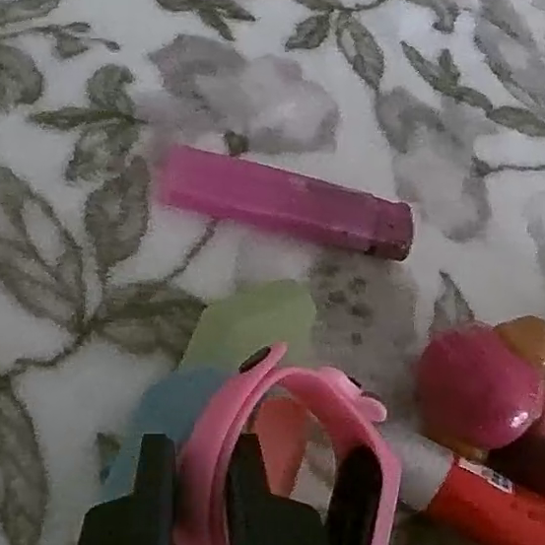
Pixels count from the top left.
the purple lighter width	19mm
